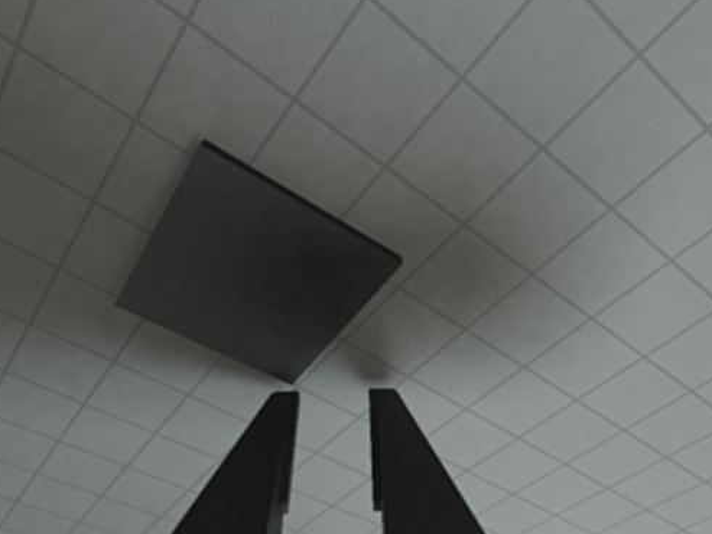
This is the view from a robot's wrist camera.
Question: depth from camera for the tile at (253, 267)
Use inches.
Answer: 4.1 in, roughly.

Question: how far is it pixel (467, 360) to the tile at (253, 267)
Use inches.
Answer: About 2.4 in.

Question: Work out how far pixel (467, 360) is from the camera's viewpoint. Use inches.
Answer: 4.9 in or so.

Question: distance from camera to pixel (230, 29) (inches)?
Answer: The depth is 3.1 in.

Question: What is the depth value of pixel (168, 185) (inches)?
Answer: It's 3.8 in away.

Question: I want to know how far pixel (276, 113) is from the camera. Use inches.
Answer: Roughly 3.4 in.

